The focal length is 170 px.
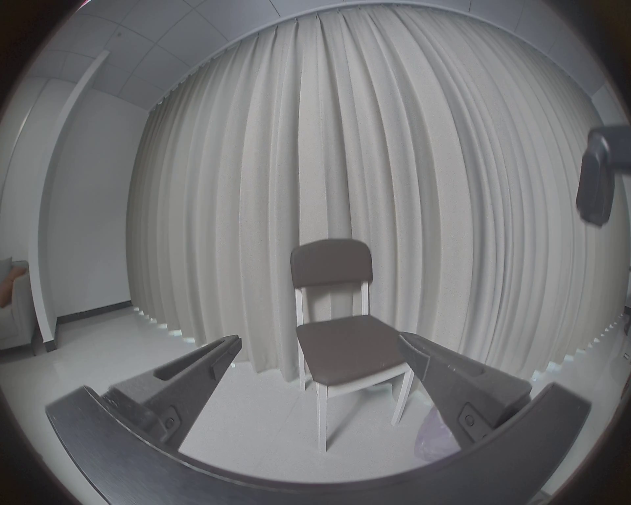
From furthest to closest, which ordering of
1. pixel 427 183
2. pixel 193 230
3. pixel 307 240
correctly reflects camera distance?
pixel 193 230 → pixel 307 240 → pixel 427 183

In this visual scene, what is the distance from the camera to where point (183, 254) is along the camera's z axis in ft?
3.306

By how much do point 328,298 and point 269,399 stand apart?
62.9 cm

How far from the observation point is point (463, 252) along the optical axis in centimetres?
54.0

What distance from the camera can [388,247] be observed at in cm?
70.1

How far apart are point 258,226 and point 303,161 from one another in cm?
40.0

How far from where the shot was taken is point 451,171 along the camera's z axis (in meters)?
0.539

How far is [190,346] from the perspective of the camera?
105.8 cm

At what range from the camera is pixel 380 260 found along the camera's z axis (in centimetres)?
73.3

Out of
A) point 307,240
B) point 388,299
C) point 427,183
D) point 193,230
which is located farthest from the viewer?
point 193,230

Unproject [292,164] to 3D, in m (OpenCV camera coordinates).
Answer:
(-0.108, -0.443, 0.785)

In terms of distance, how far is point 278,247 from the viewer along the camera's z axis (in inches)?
30.80

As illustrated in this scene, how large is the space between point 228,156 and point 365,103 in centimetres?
79.3

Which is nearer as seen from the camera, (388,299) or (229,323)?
(388,299)

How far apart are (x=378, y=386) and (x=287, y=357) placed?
53.6 centimetres

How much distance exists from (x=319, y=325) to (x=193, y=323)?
99.7 centimetres

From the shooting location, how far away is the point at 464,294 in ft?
1.761

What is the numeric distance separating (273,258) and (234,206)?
1.247ft

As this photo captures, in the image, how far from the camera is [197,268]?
953mm

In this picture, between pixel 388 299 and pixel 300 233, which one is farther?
pixel 300 233

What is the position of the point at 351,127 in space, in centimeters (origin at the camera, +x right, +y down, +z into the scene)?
(18.8, -63.2, 72.8)

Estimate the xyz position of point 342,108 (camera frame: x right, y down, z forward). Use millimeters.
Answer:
(148, -767, 732)
